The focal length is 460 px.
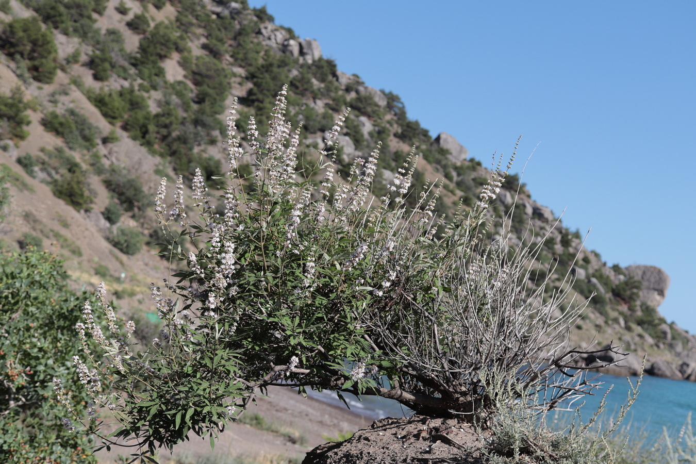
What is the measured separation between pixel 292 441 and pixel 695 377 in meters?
78.0

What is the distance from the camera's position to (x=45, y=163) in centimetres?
3316

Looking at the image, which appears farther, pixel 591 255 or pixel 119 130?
pixel 591 255

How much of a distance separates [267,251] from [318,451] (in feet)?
6.51

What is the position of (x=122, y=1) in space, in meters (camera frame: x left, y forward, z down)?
(28.52, 58.59, -29.17)

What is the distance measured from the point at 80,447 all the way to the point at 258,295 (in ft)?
14.2

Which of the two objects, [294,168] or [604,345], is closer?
[294,168]

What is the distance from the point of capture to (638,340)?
214 feet

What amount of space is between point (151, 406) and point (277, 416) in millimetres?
18327

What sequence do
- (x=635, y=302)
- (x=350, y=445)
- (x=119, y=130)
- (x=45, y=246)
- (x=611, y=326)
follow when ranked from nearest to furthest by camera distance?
(x=350, y=445), (x=45, y=246), (x=119, y=130), (x=611, y=326), (x=635, y=302)

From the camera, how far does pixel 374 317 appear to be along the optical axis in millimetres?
3486

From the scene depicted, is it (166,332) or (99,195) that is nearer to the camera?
(166,332)

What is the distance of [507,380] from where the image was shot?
339 cm

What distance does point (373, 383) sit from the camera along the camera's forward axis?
320 centimetres

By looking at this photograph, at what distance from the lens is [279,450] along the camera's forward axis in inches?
533

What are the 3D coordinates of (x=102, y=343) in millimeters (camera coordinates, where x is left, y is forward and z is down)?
(1629, 3080, 738)

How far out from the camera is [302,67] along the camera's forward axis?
75.2 metres

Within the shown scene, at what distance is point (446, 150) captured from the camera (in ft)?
261

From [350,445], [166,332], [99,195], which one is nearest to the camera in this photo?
[166,332]

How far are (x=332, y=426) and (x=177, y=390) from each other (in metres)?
19.2

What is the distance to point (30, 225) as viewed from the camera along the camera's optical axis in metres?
25.4

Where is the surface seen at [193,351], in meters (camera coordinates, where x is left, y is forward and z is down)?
(1.03, 3.09, 0.80)

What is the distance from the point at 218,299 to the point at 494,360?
197cm
